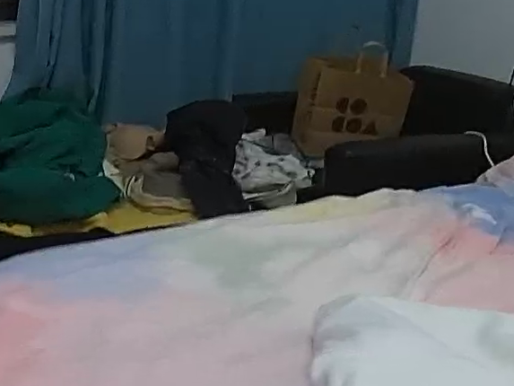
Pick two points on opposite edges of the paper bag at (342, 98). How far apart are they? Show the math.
True size: about 35.2 cm
Edges: (296, 111), (411, 81)
Size in pixels = sqrt((411 - 296)^2 + (111 - 81)^2) = 119 px
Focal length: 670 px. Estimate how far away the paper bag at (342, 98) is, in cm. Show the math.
Distance from the camera = focal length * true size / size in pixels = 670 * 35.2 / 119 = 198.2 cm
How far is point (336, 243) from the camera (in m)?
0.90
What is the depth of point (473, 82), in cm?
193.2
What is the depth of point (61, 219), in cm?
141.9
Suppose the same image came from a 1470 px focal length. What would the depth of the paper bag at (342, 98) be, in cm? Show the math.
Distance from the camera = focal length * true size / size in pixels = 1470 * 35.2 / 119 = 434.8 cm
